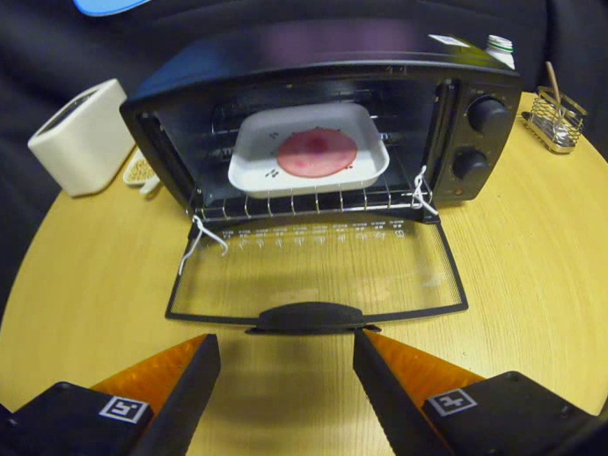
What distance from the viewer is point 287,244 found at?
30.7 cm

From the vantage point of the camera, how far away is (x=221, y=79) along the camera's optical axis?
170 millimetres

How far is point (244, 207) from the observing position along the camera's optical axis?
0.897ft

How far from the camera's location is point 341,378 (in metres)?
0.214

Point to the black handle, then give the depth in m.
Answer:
(311, 317), 0.215 m

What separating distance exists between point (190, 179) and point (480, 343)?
347mm

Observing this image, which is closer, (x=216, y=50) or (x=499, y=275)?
(x=216, y=50)

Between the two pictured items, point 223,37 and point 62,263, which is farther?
point 62,263

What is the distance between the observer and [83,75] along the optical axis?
448 millimetres

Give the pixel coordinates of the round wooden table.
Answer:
(552, 271)

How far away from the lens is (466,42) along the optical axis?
197 millimetres

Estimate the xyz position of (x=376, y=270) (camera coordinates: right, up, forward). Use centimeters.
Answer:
(7.2, -4.9, 27.9)

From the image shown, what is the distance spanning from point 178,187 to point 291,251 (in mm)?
140

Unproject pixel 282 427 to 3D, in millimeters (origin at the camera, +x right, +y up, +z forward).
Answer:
(-14, -196, 189)

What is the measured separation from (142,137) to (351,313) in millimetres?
243

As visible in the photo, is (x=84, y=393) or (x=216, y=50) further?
(x=216, y=50)

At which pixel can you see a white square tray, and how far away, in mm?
(260, 165), 283 mm

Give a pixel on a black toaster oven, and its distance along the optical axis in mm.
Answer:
[332,69], 167 mm

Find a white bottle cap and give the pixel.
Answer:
[501, 45]

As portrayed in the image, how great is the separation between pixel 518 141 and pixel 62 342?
78.0 cm

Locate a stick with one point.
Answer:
(553, 78)

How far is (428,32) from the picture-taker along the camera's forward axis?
0.726 feet

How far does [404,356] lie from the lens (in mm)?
114
